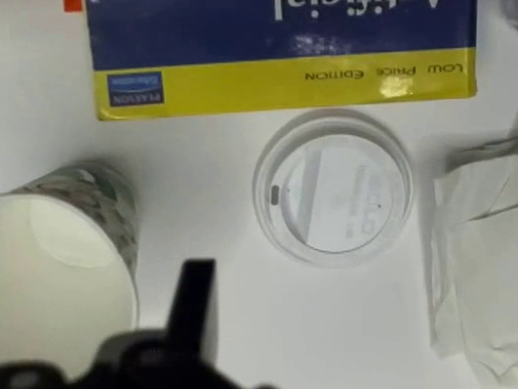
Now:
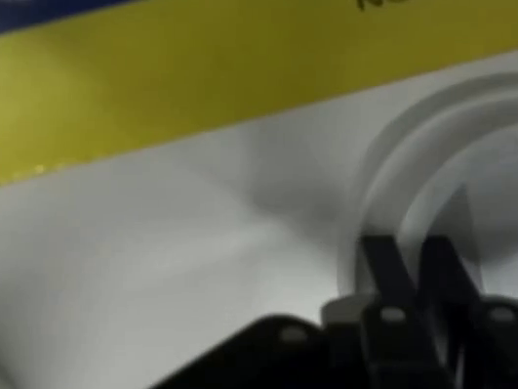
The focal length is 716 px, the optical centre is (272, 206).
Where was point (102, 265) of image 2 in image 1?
[183, 159]
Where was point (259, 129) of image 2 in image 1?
[262, 114]
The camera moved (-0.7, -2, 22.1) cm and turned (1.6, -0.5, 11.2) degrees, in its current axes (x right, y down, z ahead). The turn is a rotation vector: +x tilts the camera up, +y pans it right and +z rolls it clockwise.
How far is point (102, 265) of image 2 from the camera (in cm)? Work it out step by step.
Same point in image 1: (183, 159)
Lens distortion: small
Corrected for the turn = (183, 159) rotated by (-1.6, 0.5, -11.2) degrees = (184, 196)
Parallax in x = 184 − 102 = 82 px
Pixels from centre = 184 − 272 = -88 px
Depth = (focal length × move right − pixels from centre × move ahead) ÷ parallax = (716 × (-0.7) − (-88) × 22.1) ÷ 82 = (-501.2 − (-1944.8)) ÷ 82 = 1443.6 ÷ 82 = 17.6 cm
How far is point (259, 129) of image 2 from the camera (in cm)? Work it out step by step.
Same point in image 1: (262, 114)
Lens distortion: small
Corrected for the turn = (262, 114) rotated by (-1.6, 0.5, -11.2) degrees = (253, 137)
Parallax in y = 137 − 129 = 8 px, too small to triangulate
Estimated depth ≈ 16.9 cm
